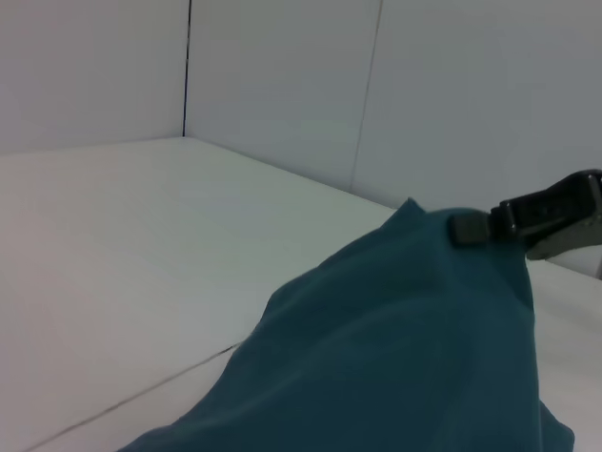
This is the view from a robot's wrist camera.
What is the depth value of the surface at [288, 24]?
That's 95.3 cm.
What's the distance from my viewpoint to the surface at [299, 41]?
Looks like 94.9 cm.
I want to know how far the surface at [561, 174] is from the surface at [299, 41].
The distance is about 45.2 cm.
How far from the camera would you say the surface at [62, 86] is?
That's 91.2 cm.
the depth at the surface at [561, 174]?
About 76.2 cm from the camera.
